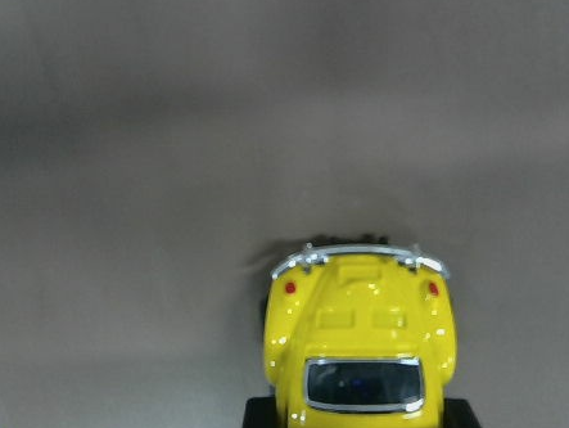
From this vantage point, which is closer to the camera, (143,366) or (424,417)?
(424,417)

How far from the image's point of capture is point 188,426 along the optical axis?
179mm

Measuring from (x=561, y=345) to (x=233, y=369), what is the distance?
0.301ft

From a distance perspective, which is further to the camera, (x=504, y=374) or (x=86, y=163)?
(x=504, y=374)

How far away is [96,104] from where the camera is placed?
0.451 ft

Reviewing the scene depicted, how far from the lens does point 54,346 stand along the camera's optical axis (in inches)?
6.61

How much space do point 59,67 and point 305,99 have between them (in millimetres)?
55

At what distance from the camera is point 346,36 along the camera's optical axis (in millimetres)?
128

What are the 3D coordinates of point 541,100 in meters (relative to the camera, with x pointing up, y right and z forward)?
(0.026, 0.058, 0.132)

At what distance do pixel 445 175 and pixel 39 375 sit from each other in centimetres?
12.6

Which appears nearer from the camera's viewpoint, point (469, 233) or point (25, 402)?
point (469, 233)

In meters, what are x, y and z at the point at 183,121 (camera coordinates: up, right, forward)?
(0.021, -0.023, 0.138)

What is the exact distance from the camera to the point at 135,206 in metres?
0.15

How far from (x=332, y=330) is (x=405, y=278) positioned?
22mm

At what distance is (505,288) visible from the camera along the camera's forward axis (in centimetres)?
15.4

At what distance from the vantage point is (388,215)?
146 mm

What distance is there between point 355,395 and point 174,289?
0.184 feet

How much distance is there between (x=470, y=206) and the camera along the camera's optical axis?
0.14 metres

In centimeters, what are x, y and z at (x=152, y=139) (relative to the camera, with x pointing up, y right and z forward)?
(1.7, -3.1, 14.0)

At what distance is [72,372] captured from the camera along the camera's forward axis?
0.563 ft

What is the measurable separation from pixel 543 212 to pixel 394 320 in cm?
4.6
